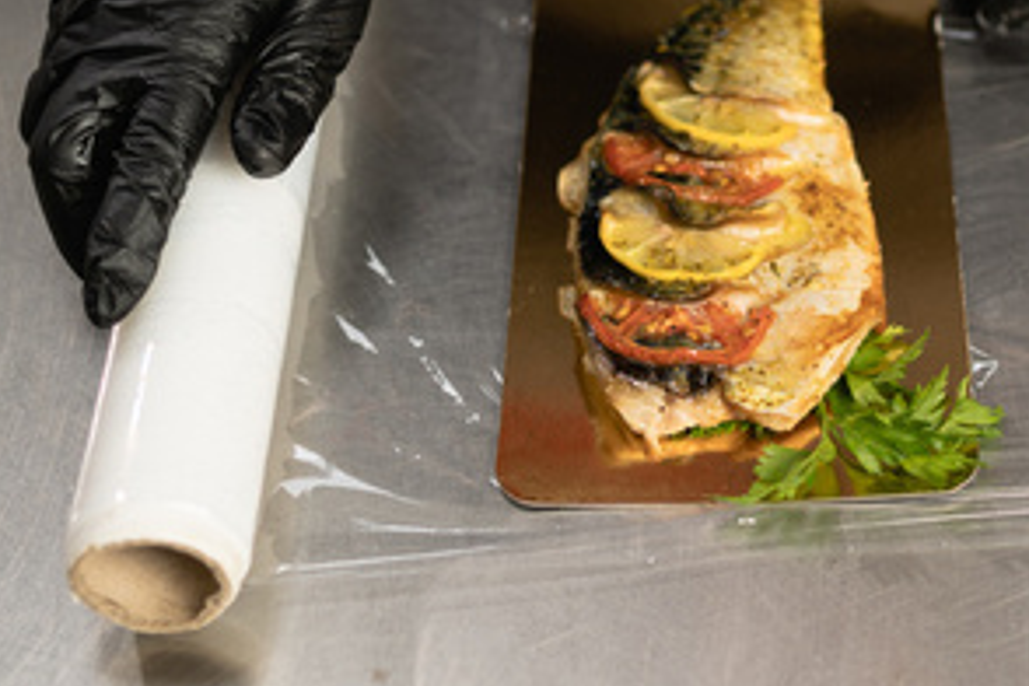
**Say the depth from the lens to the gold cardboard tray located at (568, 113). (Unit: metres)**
The depth is 0.93 metres.

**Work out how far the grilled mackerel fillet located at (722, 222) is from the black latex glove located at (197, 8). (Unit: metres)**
Estimated: 0.17 metres.

